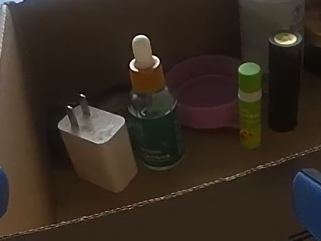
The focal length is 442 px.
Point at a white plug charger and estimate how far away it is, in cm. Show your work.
Position in the image: (97, 150)
Edge pixels: (81, 99), (118, 192)
Size in the image = √((118 − 81)² + (192 − 99)²) = 100 px
Actual size ≈ 6.6 cm
Distance from the camera = focal length × actual size ÷ size in the image = 442 × 6.6 ÷ 100 = 29.2 cm
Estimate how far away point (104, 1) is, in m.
0.329
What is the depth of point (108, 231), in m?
0.149
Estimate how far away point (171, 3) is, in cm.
34.4
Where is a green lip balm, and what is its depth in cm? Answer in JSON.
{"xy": [248, 112], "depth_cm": 28.9}
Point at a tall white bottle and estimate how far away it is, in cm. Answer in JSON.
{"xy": [269, 8], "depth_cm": 30.4}
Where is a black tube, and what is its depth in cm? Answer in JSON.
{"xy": [285, 82], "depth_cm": 29.1}
